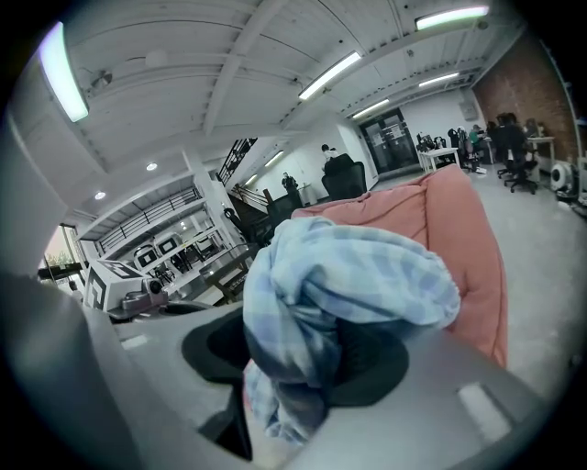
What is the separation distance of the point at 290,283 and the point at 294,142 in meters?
5.282

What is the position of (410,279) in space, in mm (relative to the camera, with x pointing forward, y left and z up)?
(63, -67, -25)

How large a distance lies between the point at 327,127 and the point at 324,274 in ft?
15.753

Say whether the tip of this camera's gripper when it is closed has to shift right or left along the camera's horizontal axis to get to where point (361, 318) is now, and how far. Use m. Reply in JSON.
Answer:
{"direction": "right", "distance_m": 0.043}

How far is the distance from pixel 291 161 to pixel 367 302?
5386 mm

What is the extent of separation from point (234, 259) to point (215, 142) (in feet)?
8.847

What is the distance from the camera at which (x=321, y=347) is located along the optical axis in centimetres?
6.5

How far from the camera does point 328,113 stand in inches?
124.71

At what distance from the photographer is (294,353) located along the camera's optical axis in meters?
0.059

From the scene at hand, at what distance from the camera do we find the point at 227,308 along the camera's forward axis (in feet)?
0.231

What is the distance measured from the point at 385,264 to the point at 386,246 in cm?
1.2

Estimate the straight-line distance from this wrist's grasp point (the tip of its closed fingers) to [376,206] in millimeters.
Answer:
425

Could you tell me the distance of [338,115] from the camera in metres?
3.479

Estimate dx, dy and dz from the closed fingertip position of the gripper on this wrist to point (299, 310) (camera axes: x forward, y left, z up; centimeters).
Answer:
(-4.0, -1.0, 1.4)

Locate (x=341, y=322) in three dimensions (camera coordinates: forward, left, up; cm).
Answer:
(6.9, -2.8, -4.9)

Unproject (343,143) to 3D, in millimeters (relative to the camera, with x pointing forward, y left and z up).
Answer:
(3484, -1483, 2716)

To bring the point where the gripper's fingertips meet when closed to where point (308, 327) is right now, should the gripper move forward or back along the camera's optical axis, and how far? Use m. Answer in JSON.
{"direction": "back", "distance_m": 0.040}

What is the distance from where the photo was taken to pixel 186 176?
65.86 inches

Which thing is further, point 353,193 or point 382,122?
point 382,122

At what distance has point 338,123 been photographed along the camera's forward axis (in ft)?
11.143

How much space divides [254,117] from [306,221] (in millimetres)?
3811

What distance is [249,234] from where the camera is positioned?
8.320 feet

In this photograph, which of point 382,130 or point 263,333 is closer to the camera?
point 263,333

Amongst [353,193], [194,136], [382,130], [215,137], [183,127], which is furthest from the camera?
[382,130]

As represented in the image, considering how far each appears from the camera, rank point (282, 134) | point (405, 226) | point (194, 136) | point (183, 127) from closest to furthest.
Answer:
point (405, 226) < point (183, 127) < point (194, 136) < point (282, 134)

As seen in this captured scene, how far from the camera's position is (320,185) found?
4.590 metres

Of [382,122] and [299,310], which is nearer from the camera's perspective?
[299,310]
